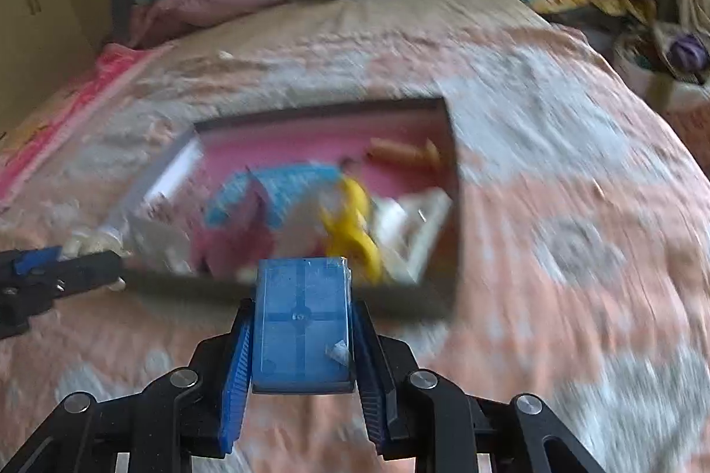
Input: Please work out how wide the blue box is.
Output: 1in, roughly.
